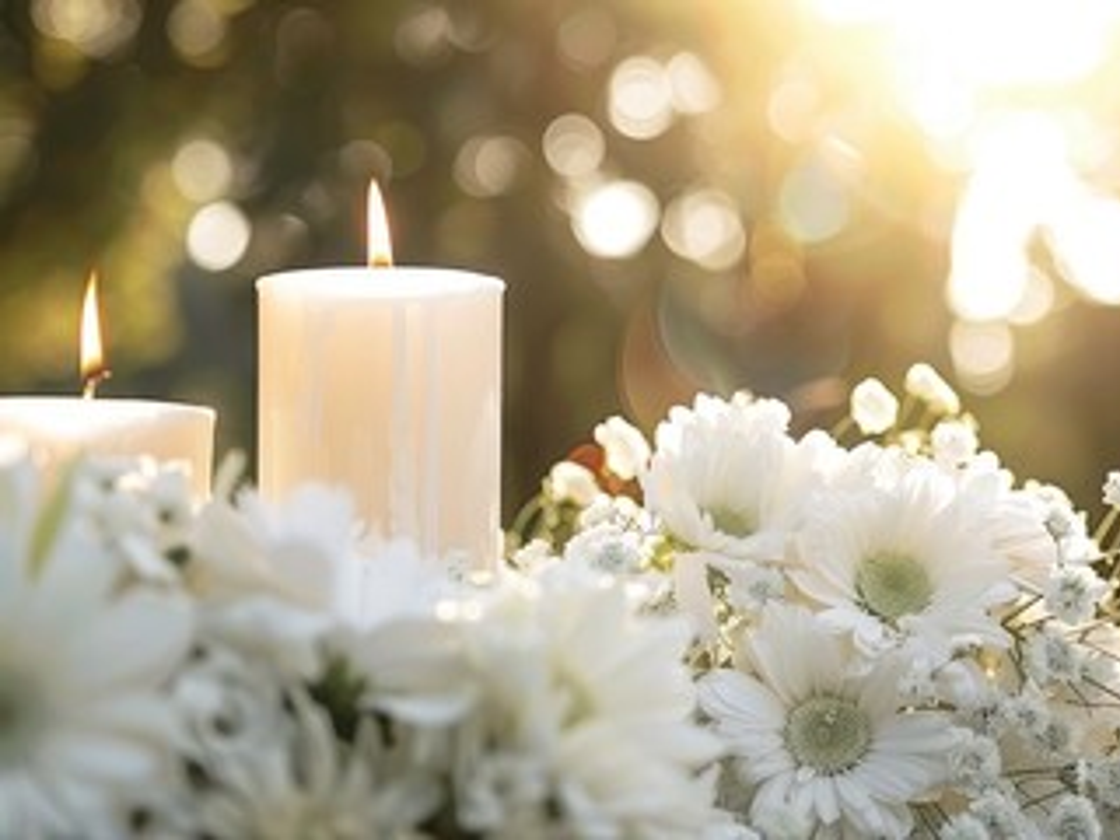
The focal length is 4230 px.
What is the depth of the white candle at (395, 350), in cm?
106.2
